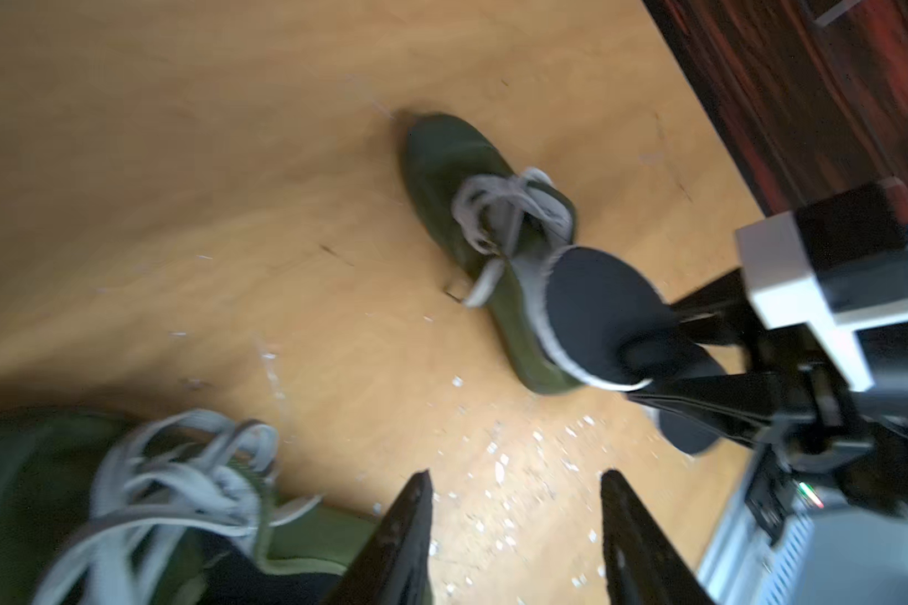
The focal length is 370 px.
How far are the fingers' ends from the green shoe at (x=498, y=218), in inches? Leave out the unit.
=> 7.9
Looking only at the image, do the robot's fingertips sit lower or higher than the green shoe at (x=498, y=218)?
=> lower
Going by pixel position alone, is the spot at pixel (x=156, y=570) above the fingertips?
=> no
